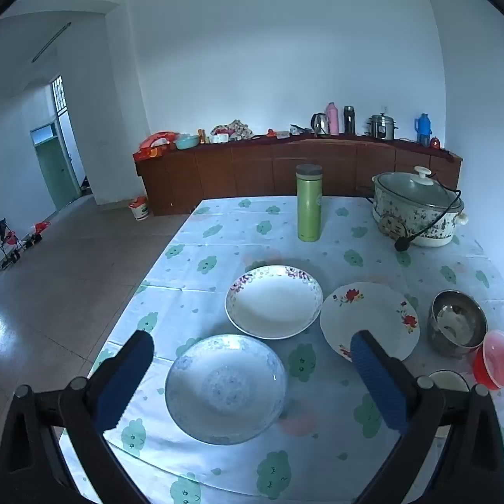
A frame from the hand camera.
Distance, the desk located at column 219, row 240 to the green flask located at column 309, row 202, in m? around 0.258 m
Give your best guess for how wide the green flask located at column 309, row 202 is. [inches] around 2.3 in
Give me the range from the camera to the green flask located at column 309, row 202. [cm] around 52.1 cm
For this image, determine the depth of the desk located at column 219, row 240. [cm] around 63.4 cm
